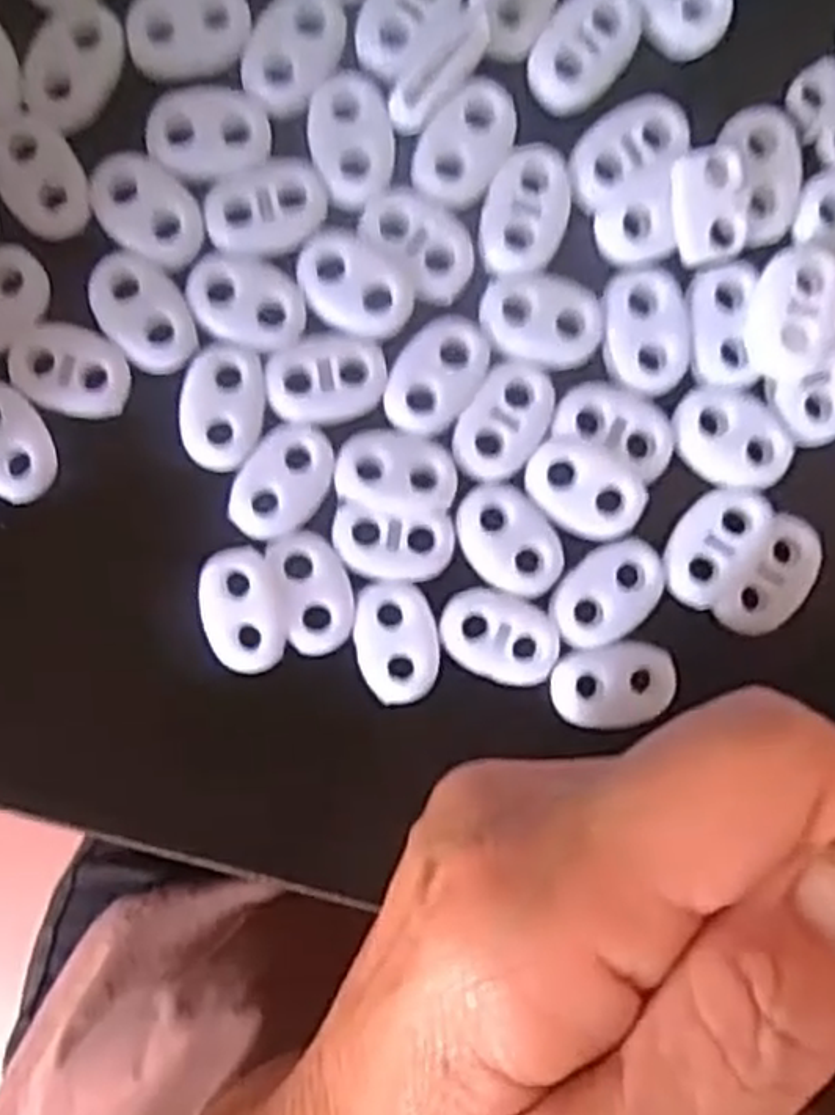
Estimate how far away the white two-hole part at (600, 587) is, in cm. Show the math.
Opposite edges: (561, 639), (656, 551)
Actual size ≈ 2.4 cm
Size in pixels = √((656 - 561)² + (639 - 551)²) = 129 px
Focal length ≈ 1060 px
Distance = focal length · actual size / size in pixels = 1060 · 2.4 / 129 = 19.7 cm
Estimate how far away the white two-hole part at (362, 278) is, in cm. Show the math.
Opposite edges: (298, 285), (412, 285)
Actual size ≈ 2.1 cm
Size in pixels = 412 - 298 = 114 px
Distance = focal length · actual size / size in pixels = 1060 · 2.1 / 114 = 19.5 cm
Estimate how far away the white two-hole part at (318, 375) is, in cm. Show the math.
Opposite edges: (264, 379), (386, 379)
Actual size ≈ 2.2 cm
Size in pixels = 386 - 264 = 122 px
Distance = focal length · actual size / size in pixels = 1060 · 2.2 / 122 = 19.1 cm
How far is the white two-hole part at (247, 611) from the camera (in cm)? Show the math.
Opposite edges: (233, 547), (254, 675)
Actual size ≈ 2.4 cm
Size in pixels = √((254 - 233)² + (675 - 547)²) = 130 px
Distance = focal length · actual size / size in pixels = 1060 · 2.4 / 130 = 19.6 cm
